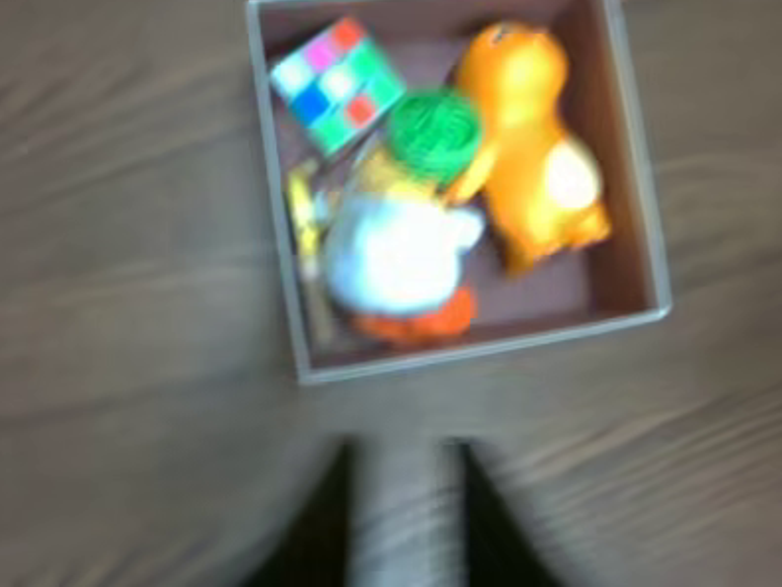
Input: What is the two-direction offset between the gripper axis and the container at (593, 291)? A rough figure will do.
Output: 5 inches right and 6 inches down
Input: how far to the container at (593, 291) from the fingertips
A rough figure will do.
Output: 14 inches
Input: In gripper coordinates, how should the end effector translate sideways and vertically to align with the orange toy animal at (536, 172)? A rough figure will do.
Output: 3 inches right and 2 inches down
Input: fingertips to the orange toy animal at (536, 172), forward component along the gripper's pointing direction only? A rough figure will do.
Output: 10 inches
